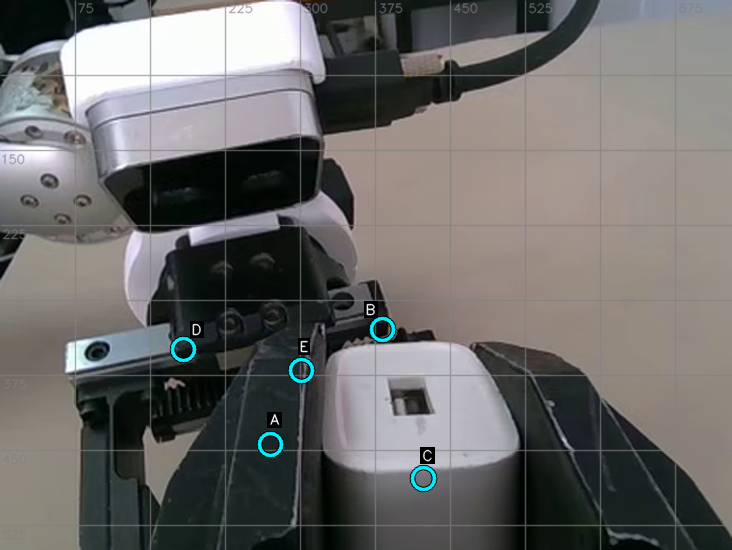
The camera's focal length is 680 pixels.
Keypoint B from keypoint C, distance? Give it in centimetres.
9.5 cm
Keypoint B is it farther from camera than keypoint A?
Yes
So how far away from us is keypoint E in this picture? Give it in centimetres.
7.6 cm
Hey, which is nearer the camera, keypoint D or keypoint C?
Keypoint C
